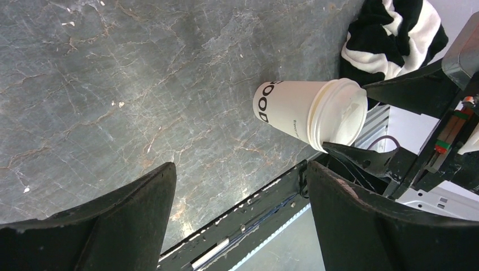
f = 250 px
### Estimate the actual length of the cup.
A) 10 cm B) 14 cm
B

